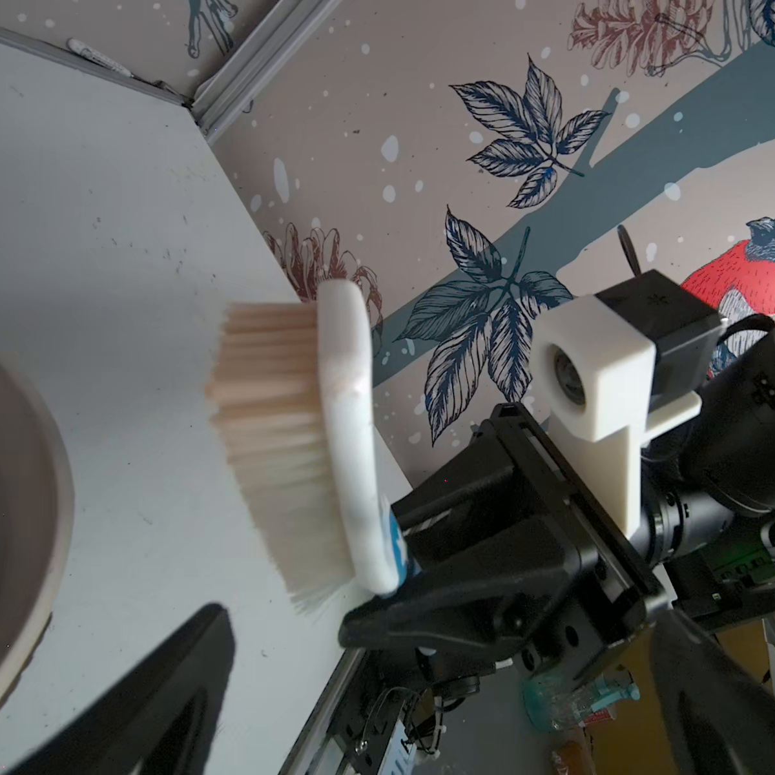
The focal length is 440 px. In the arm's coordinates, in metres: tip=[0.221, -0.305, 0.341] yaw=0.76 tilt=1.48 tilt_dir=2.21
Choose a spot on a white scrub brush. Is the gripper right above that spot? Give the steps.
White scrub brush: pixel (343, 435)
Going straight down, the gripper lands: left of the picture
Offset right in the picture ~ -0.044 m (measured parallel to the ground, though from here the point appears right of the landing spot)
Offset up in the picture ~ 0.012 m
Picture right, in the arm's axes = (cos(yaw), sin(yaw)) = (cos(0.76), sin(0.76)) = (0.725, 0.689)
Picture up, in the arm's axes = (-sin(yaw), cos(yaw)) = (-0.689, 0.725)
Move = offset right * picture right + offset up * picture up = -0.044 * (0.725, 0.689) + 0.012 * (-0.689, 0.725) = (-0.040, -0.022) m
New position = tip + move = (0.221, -0.305) + (-0.040, -0.022) = (0.181, -0.327) m
Distance to move = sqrt((-0.040)**2 + (-0.022)**2) = 0.046 m
Lined up (within 0.02 m)? 0.046 >= 0.02, so no
